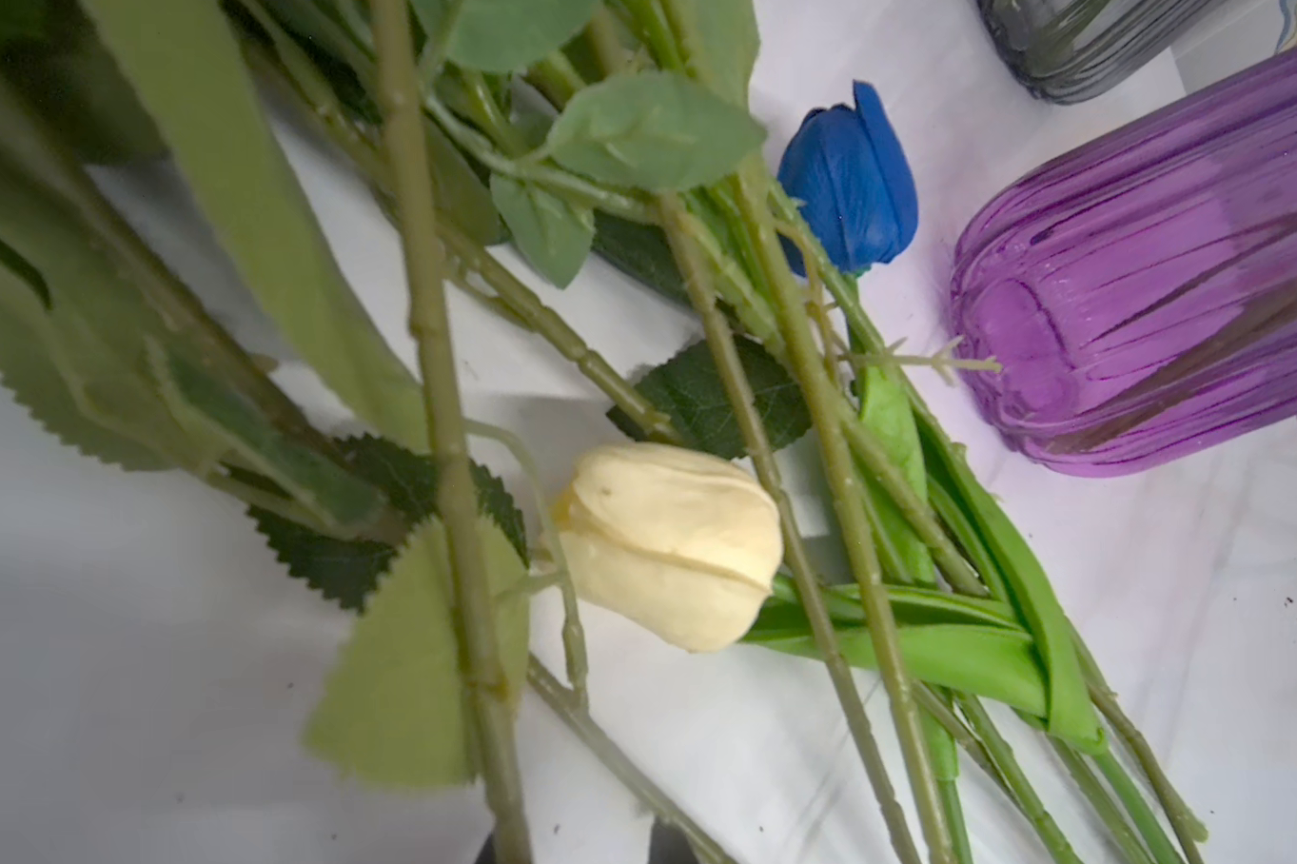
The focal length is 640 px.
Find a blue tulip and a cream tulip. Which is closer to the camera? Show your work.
Blue tulip: pixel (852, 180), depth ≈ 15.9 cm
Cream tulip: pixel (674, 540), depth ≈ 10.3 cm
Depths: 10.3 < 15.9
Closer to the camera: cream tulip
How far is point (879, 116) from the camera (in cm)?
16.0
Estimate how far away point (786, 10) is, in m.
0.21
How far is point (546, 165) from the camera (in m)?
0.10
